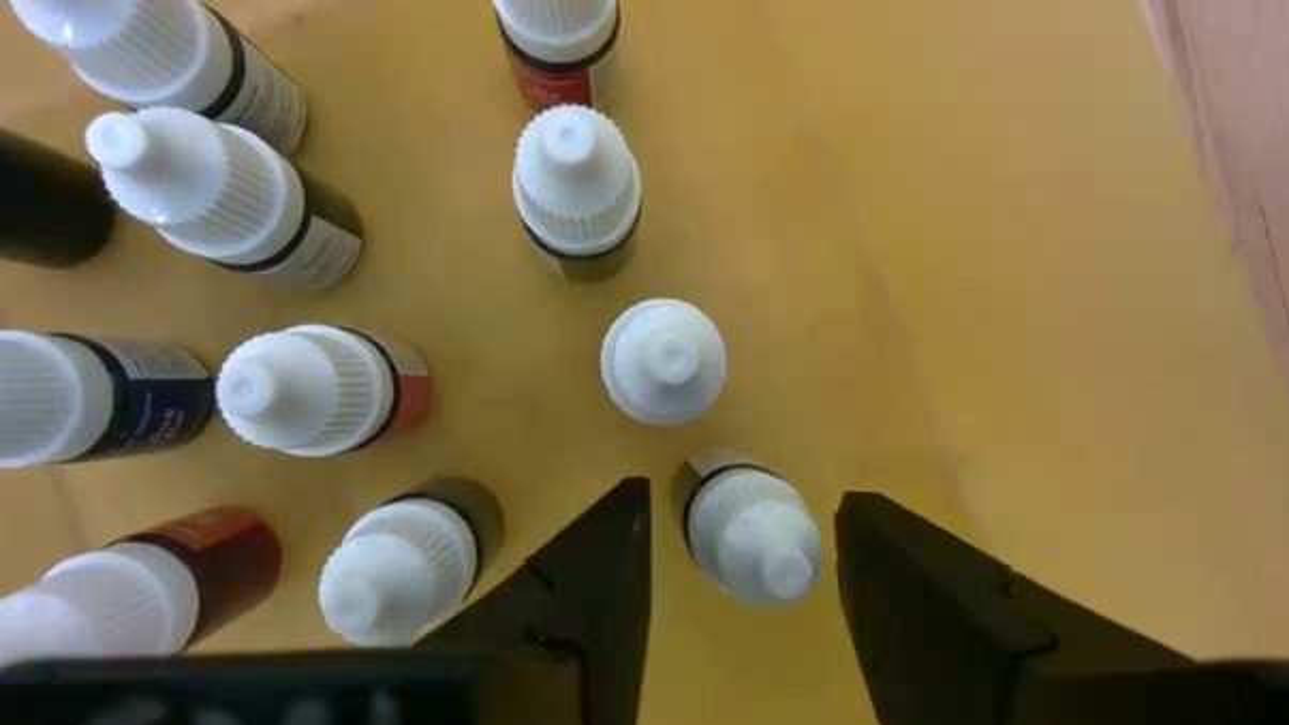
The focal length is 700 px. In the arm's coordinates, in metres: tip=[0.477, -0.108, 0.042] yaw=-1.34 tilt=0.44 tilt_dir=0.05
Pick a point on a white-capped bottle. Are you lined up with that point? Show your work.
White-capped bottle: pixel (747, 531)
Going straight down, the gripper lands at: (753, 512)
Gap right in the picture ≈ -0.004 m
Gap up in the picture ≈ 0.000 m
Picture right, in the arm's axes = (cos(yaw), sin(yaw)) = (cos(-1.34), sin(-1.34)) = (0.229, -0.973)
Picture up, in the arm's axes = (-sin(yaw), cos(yaw)) = (0.973, 0.229)
Move = gap right × picture right + gap up × picture up = -0.004 × (0.229, -0.973) + 0.000 × (0.973, 0.229) = (-0.001, 0.004) m
Goal = tip + move = (0.477, -0.108) + (-0.001, 0.004) = (0.476, -0.104) m
Distance to move = √((-0.001)² + 0.004²) = 0.004 m
Lined up (within 0.02 m)? 0.004 < 0.02, so yes
